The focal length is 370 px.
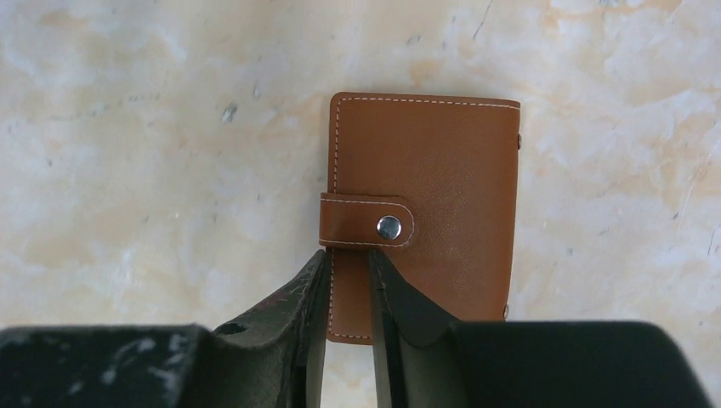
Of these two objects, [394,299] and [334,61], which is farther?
[334,61]

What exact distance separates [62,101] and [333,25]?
0.123 meters

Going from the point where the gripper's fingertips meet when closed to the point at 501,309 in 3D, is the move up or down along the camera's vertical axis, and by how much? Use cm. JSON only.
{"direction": "down", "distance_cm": 2.3}

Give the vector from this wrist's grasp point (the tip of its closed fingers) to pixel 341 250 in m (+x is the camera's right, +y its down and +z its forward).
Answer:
(-0.004, -0.003, 0.001)

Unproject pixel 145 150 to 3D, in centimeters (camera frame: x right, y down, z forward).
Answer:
(-9.5, -2.5, 16.1)

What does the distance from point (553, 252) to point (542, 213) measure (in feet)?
0.062

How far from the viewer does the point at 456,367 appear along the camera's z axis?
1.58 inches

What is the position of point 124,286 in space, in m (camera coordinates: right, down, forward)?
(-0.108, 0.037, 0.167)

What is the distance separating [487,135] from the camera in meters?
0.145

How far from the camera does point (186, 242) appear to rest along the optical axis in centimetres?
16.5

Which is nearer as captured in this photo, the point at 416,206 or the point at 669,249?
the point at 416,206

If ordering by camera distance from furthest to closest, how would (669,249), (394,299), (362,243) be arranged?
(669,249) → (362,243) → (394,299)

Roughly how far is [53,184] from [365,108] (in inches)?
5.63

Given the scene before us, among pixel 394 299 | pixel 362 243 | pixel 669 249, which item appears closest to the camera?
pixel 394 299

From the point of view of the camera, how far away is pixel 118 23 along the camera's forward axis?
0.155 metres

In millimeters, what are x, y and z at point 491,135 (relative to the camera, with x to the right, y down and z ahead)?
(52, -28, 145)

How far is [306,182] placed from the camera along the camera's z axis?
0.163 metres

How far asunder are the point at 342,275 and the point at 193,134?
0.089 metres

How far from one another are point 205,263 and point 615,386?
0.164 m

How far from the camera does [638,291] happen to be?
0.557ft

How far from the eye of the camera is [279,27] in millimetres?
156

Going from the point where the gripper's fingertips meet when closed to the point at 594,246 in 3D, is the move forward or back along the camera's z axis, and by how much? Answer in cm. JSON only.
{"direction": "forward", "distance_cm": 1.8}

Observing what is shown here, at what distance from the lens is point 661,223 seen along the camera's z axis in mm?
167

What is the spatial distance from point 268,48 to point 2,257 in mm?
153

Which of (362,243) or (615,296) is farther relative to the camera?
(615,296)

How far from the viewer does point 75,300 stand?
6.59 inches

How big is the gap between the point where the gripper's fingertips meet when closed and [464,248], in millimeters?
46
